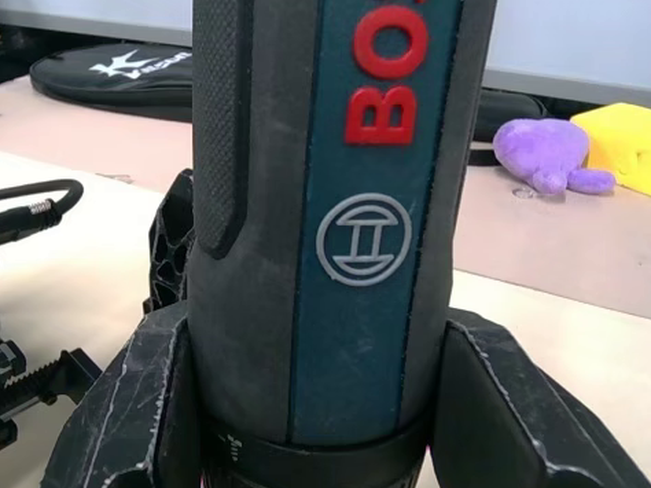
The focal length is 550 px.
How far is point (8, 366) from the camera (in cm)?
19.7
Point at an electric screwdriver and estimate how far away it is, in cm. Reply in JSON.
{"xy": [341, 39], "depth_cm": 5.8}
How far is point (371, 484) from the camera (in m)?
0.077
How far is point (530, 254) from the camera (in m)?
0.380
